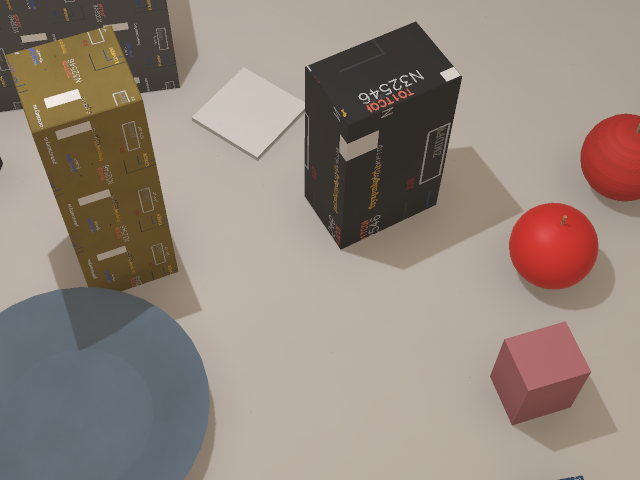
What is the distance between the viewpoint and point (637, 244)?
827 mm

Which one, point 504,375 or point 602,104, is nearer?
point 504,375

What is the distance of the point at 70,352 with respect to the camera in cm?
76.1

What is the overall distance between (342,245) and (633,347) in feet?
0.80

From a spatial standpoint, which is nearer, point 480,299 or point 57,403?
point 57,403

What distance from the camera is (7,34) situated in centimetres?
81.6

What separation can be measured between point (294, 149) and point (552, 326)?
11.33 inches

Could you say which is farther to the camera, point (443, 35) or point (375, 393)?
point (443, 35)

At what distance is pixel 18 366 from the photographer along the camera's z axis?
2.466 ft

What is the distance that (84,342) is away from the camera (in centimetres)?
76.4

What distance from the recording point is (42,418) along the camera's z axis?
2.402ft

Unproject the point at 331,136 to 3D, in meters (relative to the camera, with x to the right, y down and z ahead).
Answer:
(0.008, -0.076, 0.722)

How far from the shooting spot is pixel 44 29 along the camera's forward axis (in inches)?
32.25

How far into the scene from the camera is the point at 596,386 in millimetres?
757

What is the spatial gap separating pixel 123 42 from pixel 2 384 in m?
0.31

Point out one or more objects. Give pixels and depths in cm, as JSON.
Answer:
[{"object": "tile", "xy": [250, 113], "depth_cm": 88.9}, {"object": "block", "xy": [539, 372], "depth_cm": 69.3}]

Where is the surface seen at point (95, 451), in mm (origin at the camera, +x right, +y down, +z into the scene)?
(-163, 154, 719)

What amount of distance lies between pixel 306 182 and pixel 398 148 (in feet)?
0.37
